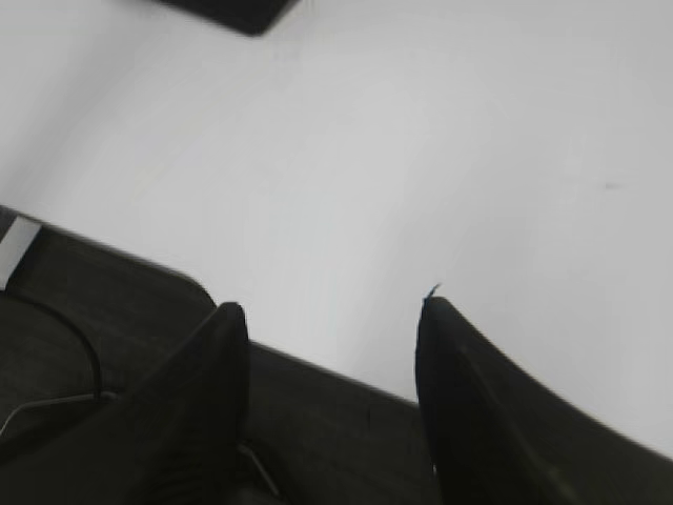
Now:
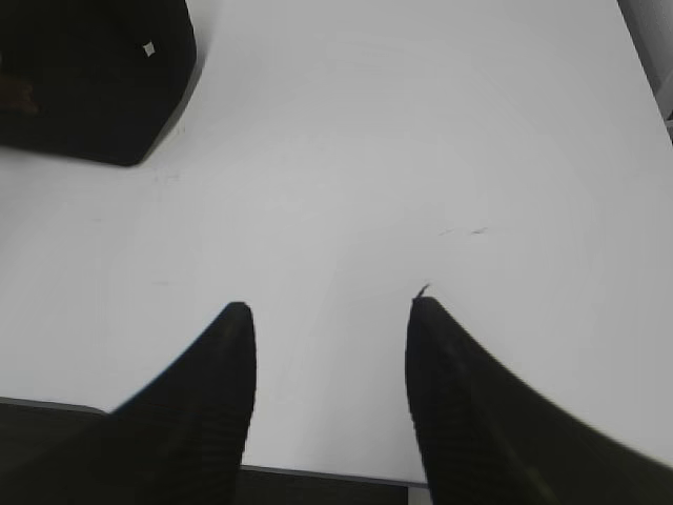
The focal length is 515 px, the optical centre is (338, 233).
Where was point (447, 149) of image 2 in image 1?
[598, 84]
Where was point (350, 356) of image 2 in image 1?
[432, 283]
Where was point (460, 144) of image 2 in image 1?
[615, 81]
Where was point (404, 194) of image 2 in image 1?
[533, 126]
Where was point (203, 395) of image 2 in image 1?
on the gripper
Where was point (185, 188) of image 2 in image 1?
[303, 72]
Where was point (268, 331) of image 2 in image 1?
[356, 239]
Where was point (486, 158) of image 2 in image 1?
[641, 103]
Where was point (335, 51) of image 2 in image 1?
out of view
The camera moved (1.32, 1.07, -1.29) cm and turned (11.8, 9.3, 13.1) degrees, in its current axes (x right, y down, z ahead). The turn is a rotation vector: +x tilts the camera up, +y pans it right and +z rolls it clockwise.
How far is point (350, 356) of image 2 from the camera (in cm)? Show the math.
In image 1: (432, 283)
Lens distortion: small
Corrected for the turn = (432, 283) rotated by (-11.8, -9.3, -13.1) degrees = (371, 377)
Shift in x = 371 − 350 = 21 px
Pixels from centre = 371 − 338 = 33 px
Depth = (focal length × move right − pixels from centre × move ahead) / shift = (515 × 1.32 − 33 × (-1.29)) / 21 = (679.8 − (-42.57)) / 21 = 722.37 / 21 = 34.4 cm
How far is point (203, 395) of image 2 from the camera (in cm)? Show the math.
In image 1: it moves with the camera, so can't triangulate
Depth by eye ≈ 8.0 cm
